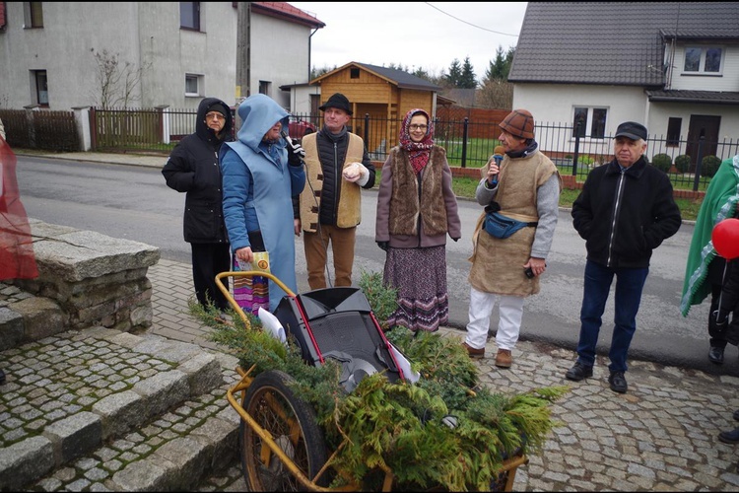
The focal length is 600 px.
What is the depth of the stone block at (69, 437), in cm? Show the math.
Endpoints: (53, 445), (101, 421)
Real span ≈ 28.0 cm
Span in the image = √((101 - 53)² + (445 - 421)²) = 54 px
Distance = focal length · real span / span in the image = 600 · 28.0 / 54 = 311.1 cm
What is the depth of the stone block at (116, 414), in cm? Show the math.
Endpoints: (101, 421), (146, 403)
Real span ≈ 26.9 cm
Span in the image = √((146 - 101)² + (421 - 403)²) = 48 px
Distance = focal length · real span / span in the image = 600 · 26.9 / 48 = 336.2 cm
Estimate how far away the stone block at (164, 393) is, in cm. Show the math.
Endpoints: (139, 395), (185, 374)
Real span ≈ 30.8 cm
Span in the image = √((185 - 139)² + (395 - 374)²) = 51 px
Distance = focal length · real span / span in the image = 600 · 30.8 / 51 = 362.4 cm
